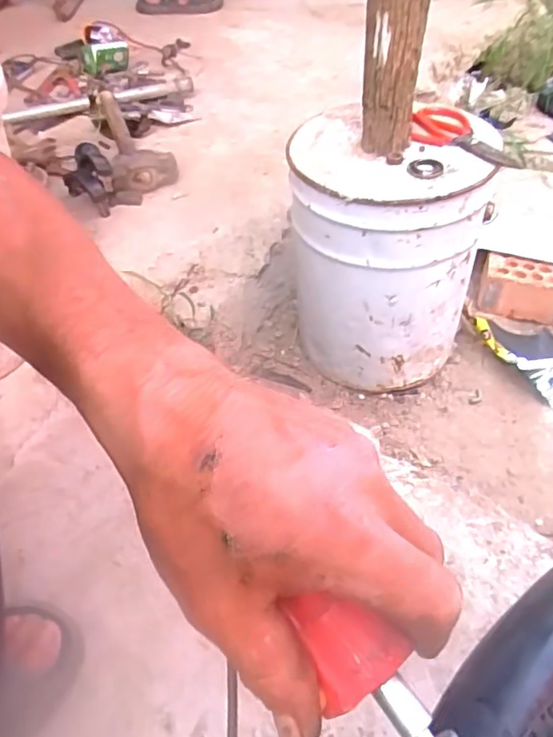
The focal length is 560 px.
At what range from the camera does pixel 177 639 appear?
56.2 centimetres

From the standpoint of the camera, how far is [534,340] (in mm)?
1024

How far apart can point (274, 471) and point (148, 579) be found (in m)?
0.47

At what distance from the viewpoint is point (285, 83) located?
145.7 centimetres

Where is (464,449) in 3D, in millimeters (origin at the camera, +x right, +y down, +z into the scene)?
(299, 129, 895)

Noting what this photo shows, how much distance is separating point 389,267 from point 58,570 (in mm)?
541

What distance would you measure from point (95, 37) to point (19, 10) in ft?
2.21

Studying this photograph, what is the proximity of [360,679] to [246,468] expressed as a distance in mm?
91

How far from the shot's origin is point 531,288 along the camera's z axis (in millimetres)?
1056

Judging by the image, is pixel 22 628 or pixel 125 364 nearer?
pixel 125 364

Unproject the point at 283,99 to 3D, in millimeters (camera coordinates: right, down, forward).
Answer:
(17, -662, 1387)

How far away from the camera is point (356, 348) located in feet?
2.90

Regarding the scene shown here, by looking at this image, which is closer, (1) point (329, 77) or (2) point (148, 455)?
(2) point (148, 455)

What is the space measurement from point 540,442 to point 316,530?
833 mm

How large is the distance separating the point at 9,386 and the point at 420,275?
22.46 inches

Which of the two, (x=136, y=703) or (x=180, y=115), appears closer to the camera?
(x=136, y=703)

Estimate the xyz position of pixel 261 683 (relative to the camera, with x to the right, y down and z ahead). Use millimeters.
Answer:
(-5, 110, 197)

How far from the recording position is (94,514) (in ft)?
2.10

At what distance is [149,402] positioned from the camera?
207mm

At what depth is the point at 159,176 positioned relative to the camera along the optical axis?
1.08m

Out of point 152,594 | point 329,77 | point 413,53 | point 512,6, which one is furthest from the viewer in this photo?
point 512,6

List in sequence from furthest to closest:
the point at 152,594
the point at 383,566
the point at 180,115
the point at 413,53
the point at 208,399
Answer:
the point at 180,115 → the point at 413,53 → the point at 152,594 → the point at 208,399 → the point at 383,566

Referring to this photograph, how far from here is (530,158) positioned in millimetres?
1546
